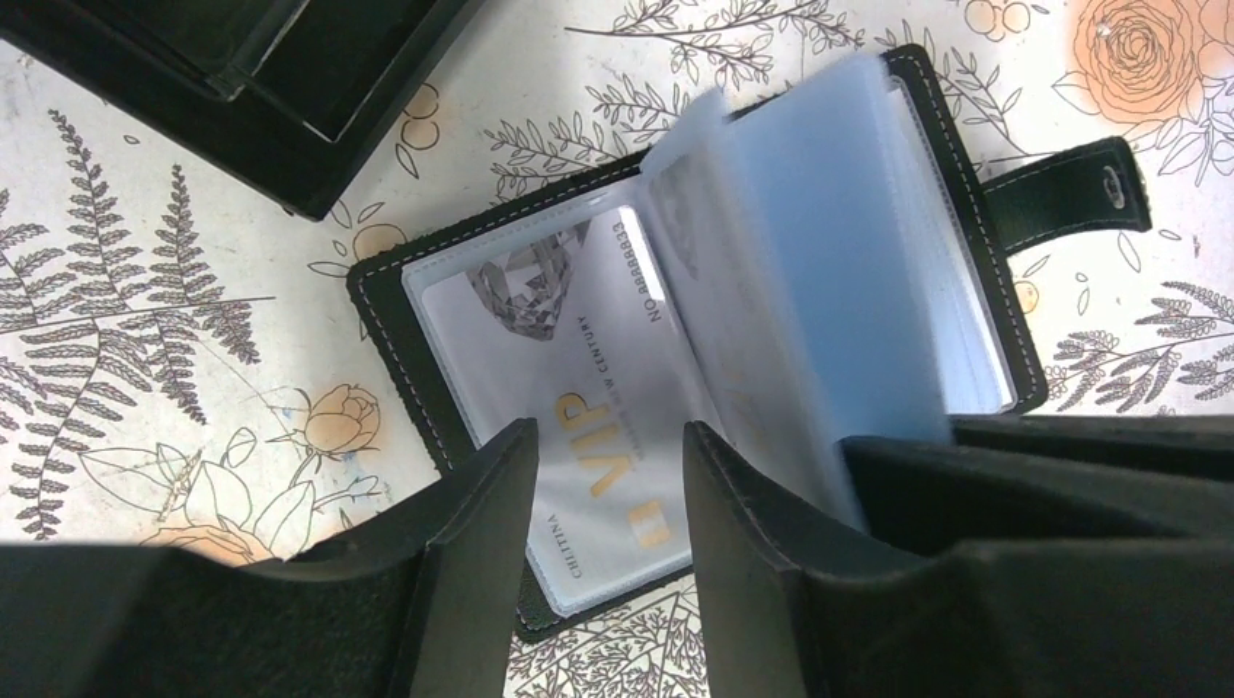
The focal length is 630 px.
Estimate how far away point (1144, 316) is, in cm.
17.8
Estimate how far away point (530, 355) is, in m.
0.150
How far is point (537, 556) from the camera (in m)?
0.156
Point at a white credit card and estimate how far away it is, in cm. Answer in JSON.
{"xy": [555, 327], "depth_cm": 14.9}
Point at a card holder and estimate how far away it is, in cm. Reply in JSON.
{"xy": [1099, 160], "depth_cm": 14.2}
